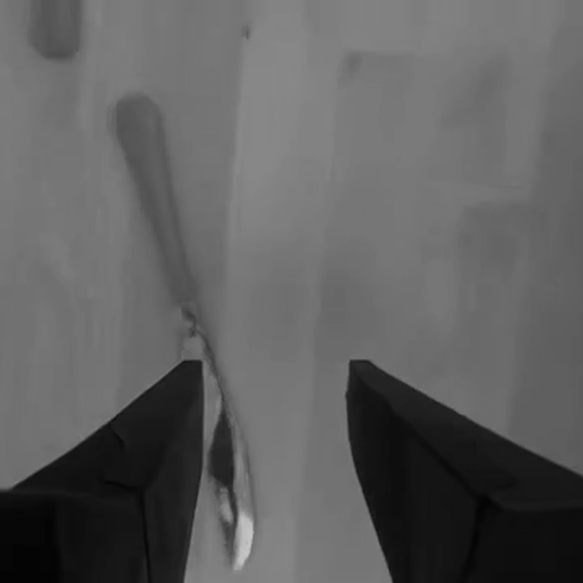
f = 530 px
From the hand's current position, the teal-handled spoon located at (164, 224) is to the left.
